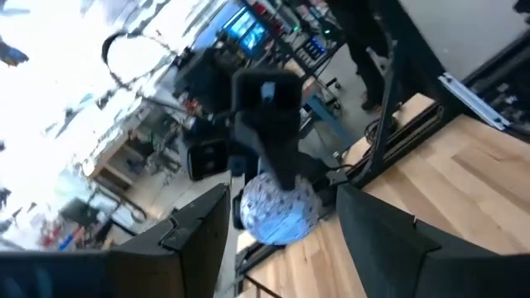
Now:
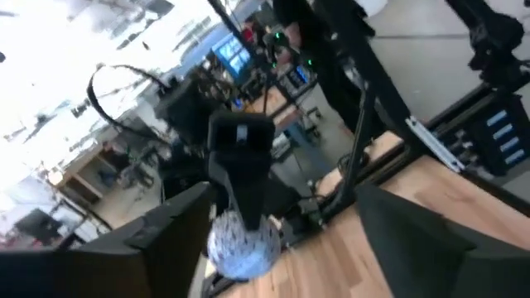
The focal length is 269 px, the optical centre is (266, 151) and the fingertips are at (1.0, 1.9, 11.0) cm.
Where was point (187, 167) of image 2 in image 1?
[213, 135]
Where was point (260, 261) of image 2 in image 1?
[298, 222]
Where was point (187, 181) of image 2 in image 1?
[214, 148]
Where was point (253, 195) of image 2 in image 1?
[285, 155]
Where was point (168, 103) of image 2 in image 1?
[186, 73]
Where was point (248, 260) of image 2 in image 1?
[285, 222]
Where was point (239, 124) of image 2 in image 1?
[265, 82]
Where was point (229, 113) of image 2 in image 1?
[254, 70]
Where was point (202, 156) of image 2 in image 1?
[227, 123]
